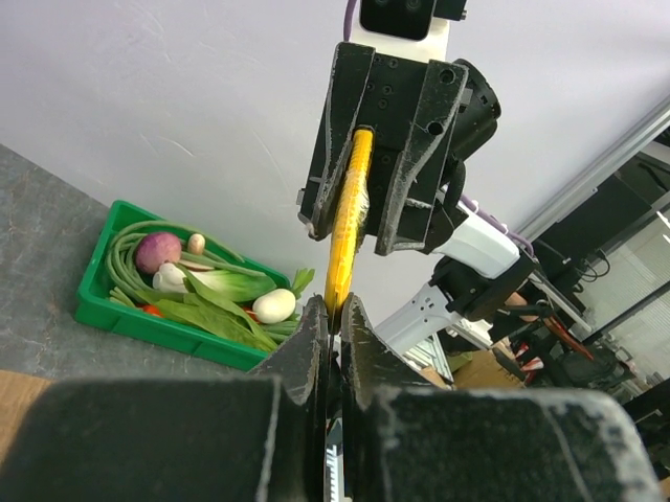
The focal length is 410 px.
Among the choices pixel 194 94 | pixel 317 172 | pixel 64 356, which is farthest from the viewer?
pixel 194 94

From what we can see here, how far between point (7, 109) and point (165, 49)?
0.302 metres

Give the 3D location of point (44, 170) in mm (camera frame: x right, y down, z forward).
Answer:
(-527, -144, 719)

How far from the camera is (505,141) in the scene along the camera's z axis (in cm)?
80.0

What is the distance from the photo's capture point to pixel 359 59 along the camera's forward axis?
8.72 inches

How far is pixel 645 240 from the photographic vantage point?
412.0 centimetres

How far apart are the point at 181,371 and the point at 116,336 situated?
10.7 cm

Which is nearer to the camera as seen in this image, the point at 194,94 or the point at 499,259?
the point at 499,259

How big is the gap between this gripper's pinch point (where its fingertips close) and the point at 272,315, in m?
0.602

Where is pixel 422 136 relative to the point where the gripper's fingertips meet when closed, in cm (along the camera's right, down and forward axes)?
(4.3, -7.8, 5.8)

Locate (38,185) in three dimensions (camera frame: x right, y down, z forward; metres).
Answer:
(-0.513, -0.112, 0.686)

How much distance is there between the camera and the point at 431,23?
237 millimetres

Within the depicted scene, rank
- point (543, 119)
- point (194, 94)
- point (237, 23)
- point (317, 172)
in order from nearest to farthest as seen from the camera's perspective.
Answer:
point (317, 172) < point (237, 23) < point (194, 94) < point (543, 119)

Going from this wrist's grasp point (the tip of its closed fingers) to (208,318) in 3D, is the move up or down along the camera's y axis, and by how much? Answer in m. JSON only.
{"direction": "down", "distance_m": 0.082}

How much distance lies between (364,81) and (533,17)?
64.7cm

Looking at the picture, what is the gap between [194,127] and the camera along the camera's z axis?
0.746 m

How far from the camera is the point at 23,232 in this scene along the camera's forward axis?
60.3 cm

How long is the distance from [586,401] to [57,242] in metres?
0.758

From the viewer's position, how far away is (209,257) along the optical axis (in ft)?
2.531

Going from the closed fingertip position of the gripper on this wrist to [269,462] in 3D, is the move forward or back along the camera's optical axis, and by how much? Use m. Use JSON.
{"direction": "back", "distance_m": 0.114}

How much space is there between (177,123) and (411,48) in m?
0.616

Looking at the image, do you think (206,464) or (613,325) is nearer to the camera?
(206,464)

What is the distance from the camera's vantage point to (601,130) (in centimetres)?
80.4

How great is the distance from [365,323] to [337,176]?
0.095 m

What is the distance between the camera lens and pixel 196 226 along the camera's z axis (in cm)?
83.9

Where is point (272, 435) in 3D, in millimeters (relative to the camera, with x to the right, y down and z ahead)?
(-6, 16, 36)

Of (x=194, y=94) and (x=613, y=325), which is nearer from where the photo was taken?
(x=194, y=94)
